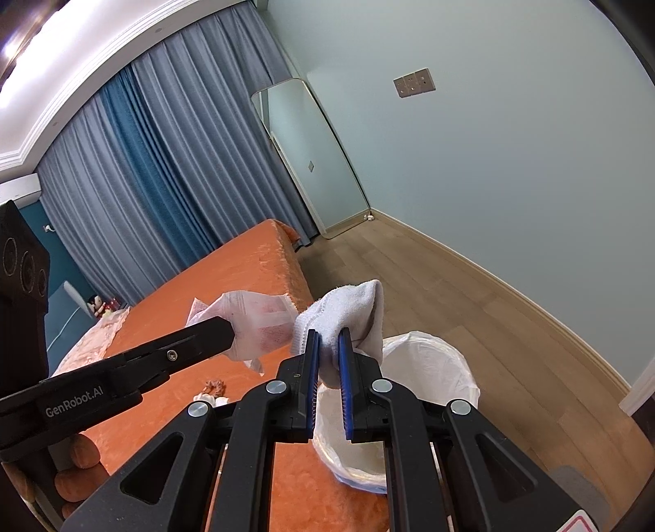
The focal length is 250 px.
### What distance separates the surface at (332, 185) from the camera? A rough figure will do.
2.0m.

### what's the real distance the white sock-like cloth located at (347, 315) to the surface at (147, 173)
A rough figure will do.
2.2m.

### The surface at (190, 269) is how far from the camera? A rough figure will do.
1.5m.

